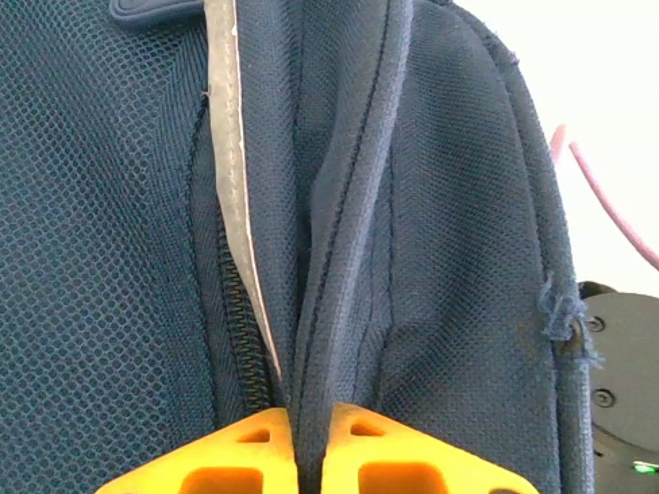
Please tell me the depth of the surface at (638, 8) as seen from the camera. 563 millimetres.
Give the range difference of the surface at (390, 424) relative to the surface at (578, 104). My estimate is -545 millimetres.
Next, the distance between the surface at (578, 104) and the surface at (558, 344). About 603 millimetres, straight-line.
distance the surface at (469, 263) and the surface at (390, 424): My estimate is 49 millimetres.
